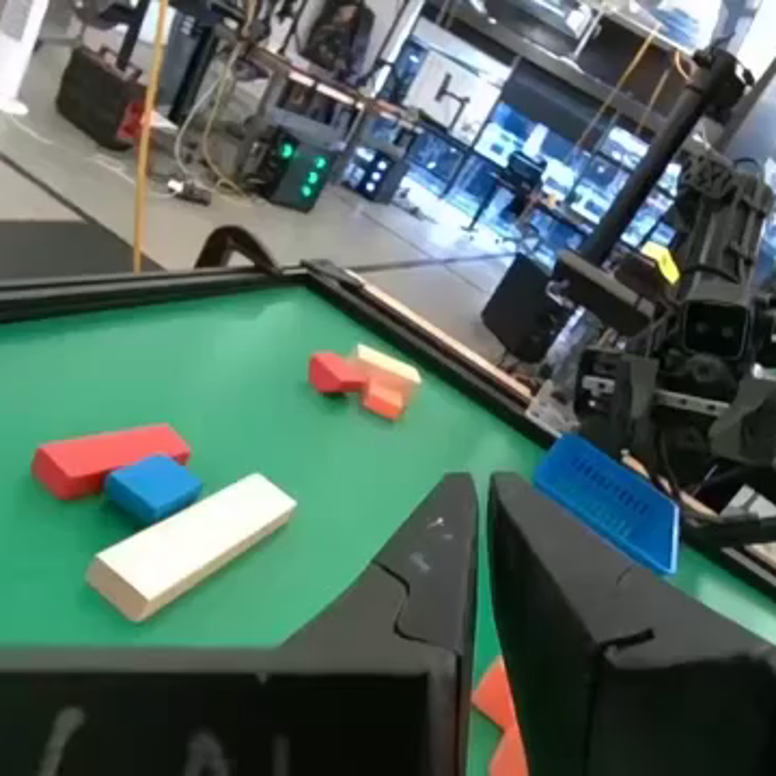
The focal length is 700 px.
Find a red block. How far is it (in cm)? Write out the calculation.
Pixel: (72, 464)
Edge pixels: (33, 475), (185, 445)
Apparent size = sqrt((185 - 33)^2 + (475 - 445)^2) = 155 px
Physical size: about 7.5 cm
Distance from the camera = focal length * physical size / apparent size = 700 * 7.5 / 155 = 33.9 cm
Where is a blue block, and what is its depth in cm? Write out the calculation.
Pixel: (154, 486)
Edge pixels: (117, 503), (191, 472)
Apparent size = sqrt((191 - 117)^2 + (503 - 472)^2) = 80 px
Physical size: about 3.7 cm
Distance from the camera = focal length * physical size / apparent size = 700 * 3.7 / 80 = 32.4 cm
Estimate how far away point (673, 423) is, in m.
0.519
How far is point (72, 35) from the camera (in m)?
4.374
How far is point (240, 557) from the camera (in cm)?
34.4
